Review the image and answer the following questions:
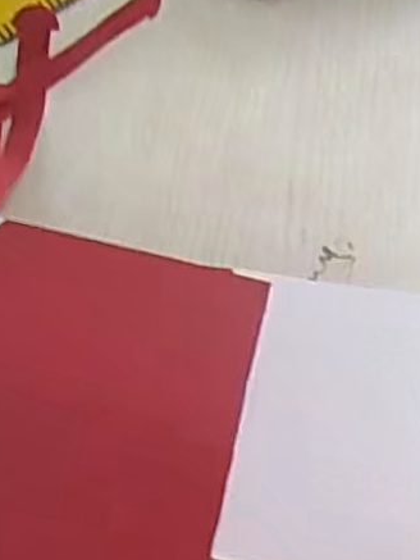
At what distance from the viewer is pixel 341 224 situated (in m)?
0.390

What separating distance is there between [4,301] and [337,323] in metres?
0.125

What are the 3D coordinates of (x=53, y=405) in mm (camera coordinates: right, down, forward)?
(-55, 43, 315)

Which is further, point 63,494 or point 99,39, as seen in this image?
point 99,39

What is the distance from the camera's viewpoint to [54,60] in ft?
1.354

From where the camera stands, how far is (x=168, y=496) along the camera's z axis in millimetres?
308

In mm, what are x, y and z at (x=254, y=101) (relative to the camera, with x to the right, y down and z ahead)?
(21, -86, 412)

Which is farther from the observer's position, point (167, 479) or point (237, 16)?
point (237, 16)

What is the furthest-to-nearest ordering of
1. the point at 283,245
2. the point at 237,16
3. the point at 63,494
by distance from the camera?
the point at 237,16 > the point at 283,245 > the point at 63,494

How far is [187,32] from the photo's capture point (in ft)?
1.408

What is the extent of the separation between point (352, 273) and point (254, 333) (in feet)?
0.247

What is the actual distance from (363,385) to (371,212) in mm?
94

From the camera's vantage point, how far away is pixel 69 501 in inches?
12.05

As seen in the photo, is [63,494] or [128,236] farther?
[128,236]

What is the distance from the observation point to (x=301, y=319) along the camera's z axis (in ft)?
1.090

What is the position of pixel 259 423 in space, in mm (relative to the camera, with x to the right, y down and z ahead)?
(18, 51, 320)

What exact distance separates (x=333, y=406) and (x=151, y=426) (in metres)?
0.068

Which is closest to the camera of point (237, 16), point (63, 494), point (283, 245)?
point (63, 494)

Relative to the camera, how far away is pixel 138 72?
420 mm

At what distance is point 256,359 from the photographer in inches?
12.81

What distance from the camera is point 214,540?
305mm

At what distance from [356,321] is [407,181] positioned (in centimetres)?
9.4

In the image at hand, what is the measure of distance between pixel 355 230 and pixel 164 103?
111mm
